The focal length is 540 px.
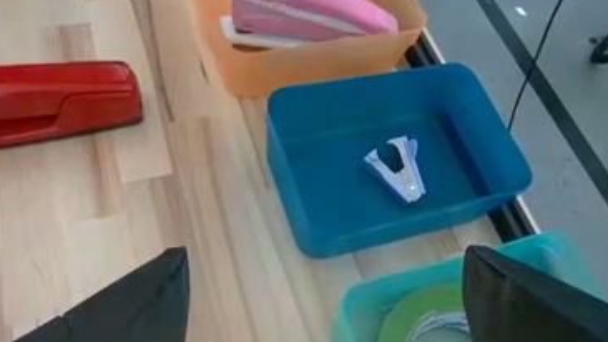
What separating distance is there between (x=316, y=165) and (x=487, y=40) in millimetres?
1577

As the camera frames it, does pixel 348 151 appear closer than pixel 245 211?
No

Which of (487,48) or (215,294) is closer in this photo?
(215,294)

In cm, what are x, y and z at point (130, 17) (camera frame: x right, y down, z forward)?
(-16.7, -14.7, 51.2)

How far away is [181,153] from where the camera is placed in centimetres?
44.6

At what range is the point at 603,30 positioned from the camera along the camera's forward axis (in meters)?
1.985

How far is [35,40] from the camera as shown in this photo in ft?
1.564

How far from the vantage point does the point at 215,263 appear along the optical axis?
0.404 m

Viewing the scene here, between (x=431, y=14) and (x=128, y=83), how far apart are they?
1624 mm

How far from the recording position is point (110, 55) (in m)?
0.484

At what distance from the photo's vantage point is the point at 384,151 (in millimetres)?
476

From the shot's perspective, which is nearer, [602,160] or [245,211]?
[245,211]

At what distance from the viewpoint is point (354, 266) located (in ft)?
1.397

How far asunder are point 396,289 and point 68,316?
329 millimetres

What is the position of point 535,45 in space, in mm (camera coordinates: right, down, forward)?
(793, -430, 1880)

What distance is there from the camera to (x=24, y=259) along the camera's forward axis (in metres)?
0.377

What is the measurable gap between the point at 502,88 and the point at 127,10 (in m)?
1.468
